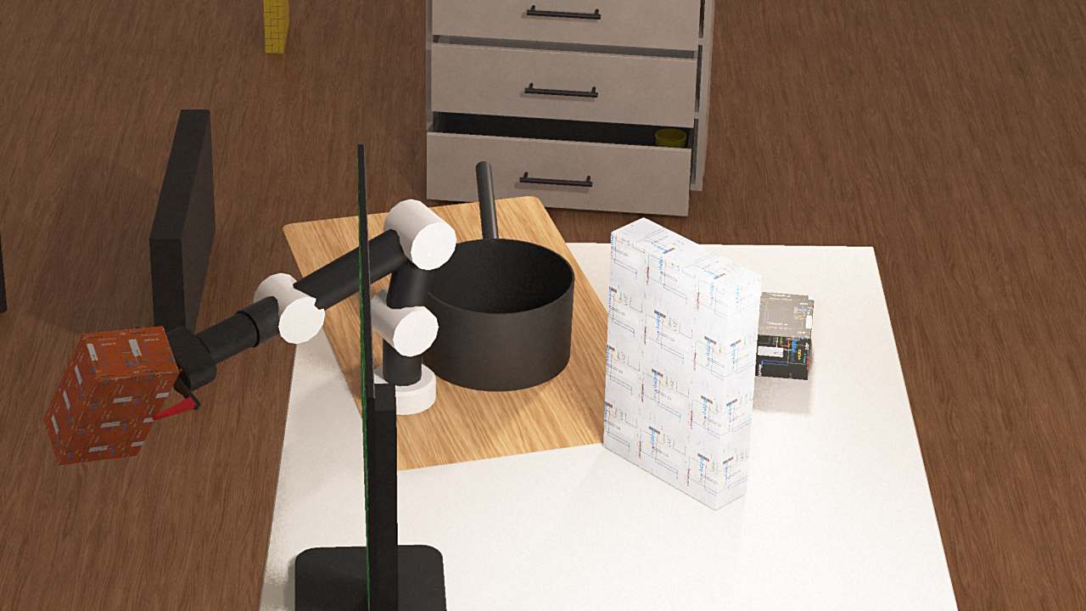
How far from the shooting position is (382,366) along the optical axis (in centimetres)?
343.7

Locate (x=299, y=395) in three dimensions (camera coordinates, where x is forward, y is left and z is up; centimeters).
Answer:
(344.2, 30.8, -11.4)

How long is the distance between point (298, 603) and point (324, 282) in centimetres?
46.0

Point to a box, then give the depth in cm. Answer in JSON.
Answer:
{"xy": [784, 335], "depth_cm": 347.1}

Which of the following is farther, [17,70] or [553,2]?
[17,70]

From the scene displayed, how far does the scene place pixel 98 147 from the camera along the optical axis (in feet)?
19.076

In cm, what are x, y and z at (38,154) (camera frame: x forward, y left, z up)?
(578.1, 107.5, 32.3)

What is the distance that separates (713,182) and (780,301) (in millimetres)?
2196

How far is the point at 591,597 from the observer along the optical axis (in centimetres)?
307.9

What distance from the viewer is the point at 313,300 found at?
3.327 m

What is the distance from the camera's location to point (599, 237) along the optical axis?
18.075 ft

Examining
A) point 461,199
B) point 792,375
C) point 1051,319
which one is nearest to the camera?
point 792,375

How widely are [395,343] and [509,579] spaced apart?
1.256ft

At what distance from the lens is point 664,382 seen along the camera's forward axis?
322.0 centimetres

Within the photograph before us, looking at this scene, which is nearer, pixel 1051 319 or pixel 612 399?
pixel 612 399

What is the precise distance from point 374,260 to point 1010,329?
2204mm

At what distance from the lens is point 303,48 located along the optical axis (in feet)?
20.568

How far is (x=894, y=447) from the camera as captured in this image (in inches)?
132.38
